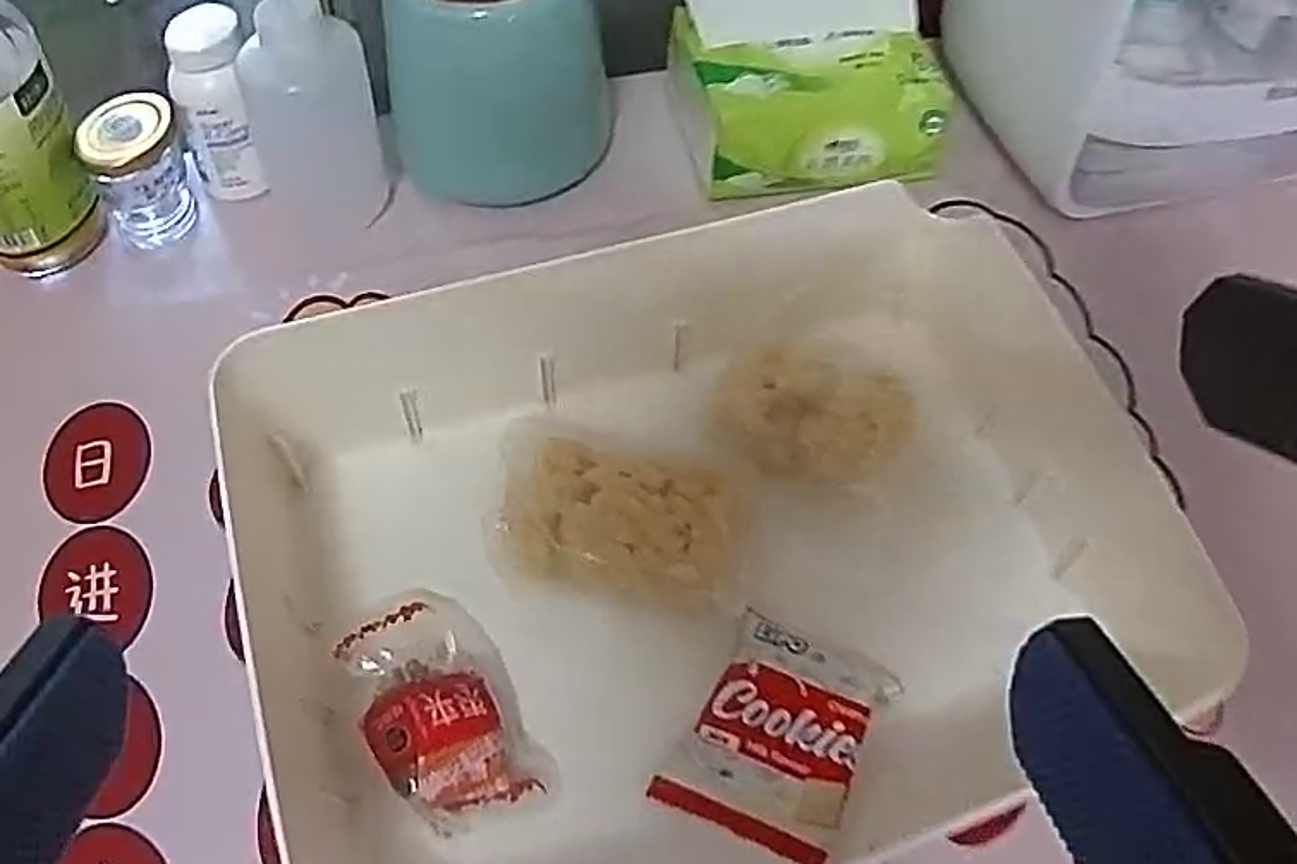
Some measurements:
Query: Can you confirm whether the pale round snack located at (816, 414) is wider than 90 mm? Return a boolean.
Result: false
Query: The green tissue pack located at (806, 81) is where the white divided tray located at (1026, 509) has to end up. Which way does it move, left or right?
Result: left
Query: Which side is the white divided tray located at (1026, 509) on compared to the pale round snack located at (816, 414) in the image, right or left?
Result: right
Query: On screen, must the green tissue pack located at (806, 81) move down or up to reach the pale round snack located at (816, 414)?
Result: down
